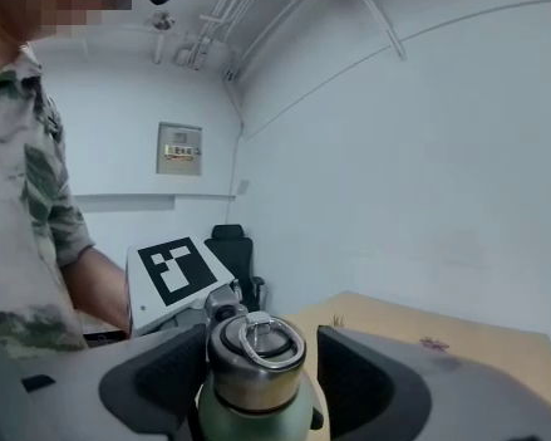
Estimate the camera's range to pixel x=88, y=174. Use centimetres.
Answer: 136.2 centimetres
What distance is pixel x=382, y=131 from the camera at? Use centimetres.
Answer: 97.6 centimetres
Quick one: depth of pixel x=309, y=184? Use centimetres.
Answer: 143.9 centimetres
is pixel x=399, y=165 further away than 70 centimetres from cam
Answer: yes
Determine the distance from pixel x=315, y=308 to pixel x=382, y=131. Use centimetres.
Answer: 103.1 centimetres
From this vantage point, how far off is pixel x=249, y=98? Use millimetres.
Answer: 2173 millimetres
